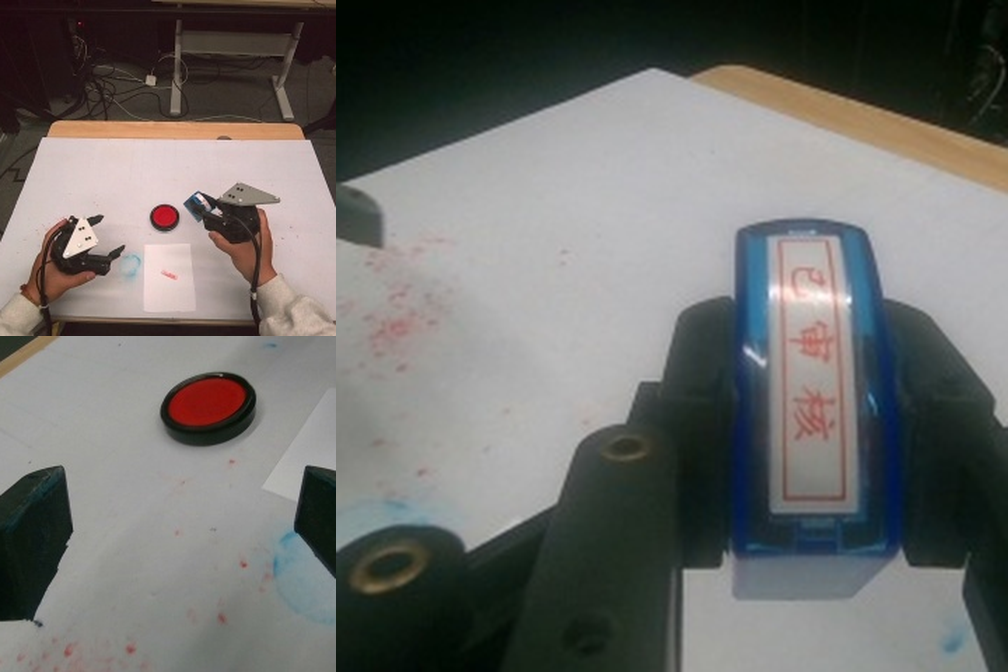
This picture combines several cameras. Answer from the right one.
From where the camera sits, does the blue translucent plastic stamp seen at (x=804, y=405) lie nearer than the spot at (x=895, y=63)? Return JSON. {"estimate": true}
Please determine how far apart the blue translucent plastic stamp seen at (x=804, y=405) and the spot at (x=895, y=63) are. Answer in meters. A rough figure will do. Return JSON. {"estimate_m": 1.55}
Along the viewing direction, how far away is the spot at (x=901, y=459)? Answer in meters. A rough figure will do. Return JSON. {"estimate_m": 0.08}
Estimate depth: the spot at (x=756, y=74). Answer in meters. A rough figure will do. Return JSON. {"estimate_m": 0.60}
